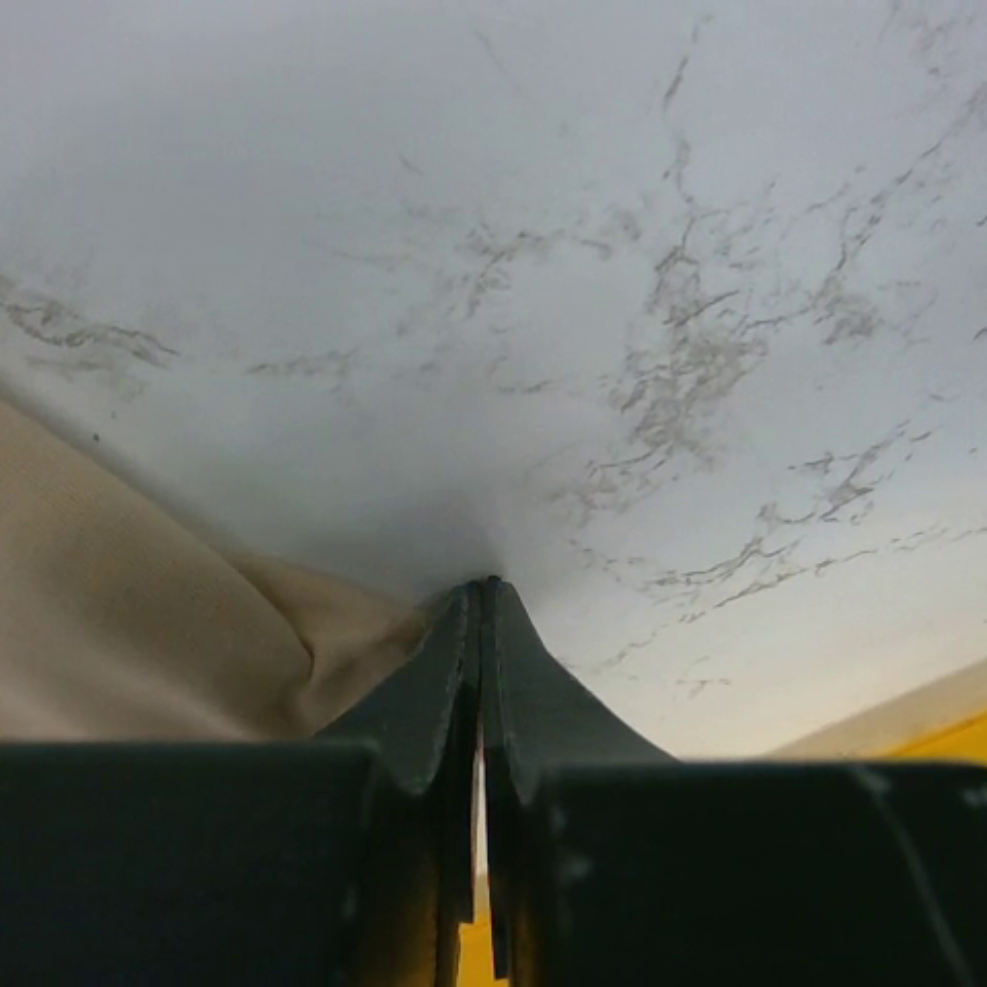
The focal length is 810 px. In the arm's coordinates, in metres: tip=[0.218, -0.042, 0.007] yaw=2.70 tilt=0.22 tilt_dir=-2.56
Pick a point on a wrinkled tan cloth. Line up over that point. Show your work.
Wrinkled tan cloth: at (11, 595)
Going straight down, the gripper lands at: (480, 591)
Error right in the picture ≈ -0.073 m
Error up in the picture ≈ 0.022 m
Picture right, in the arm's axes = (cos(yaw), sin(yaw)) = (cos(2.70), sin(2.70)) = (-0.904, 0.427)
Picture up, in the arm's axes = (-sin(yaw), cos(yaw)) = (-0.427, -0.904)
Move = error right × picture right + error up × picture up = -0.073 × (-0.904, 0.427) + 0.022 × (-0.427, -0.904) = (0.057, -0.051) m
Target = tip + move = (0.218, -0.042) + (0.057, -0.051) = (0.275, -0.093) m
Distance to move = √(0.057² + (-0.051)²) = 0.076 m
Already lined up (within 0.02 m)? 0.076 ≥ 0.02, so no
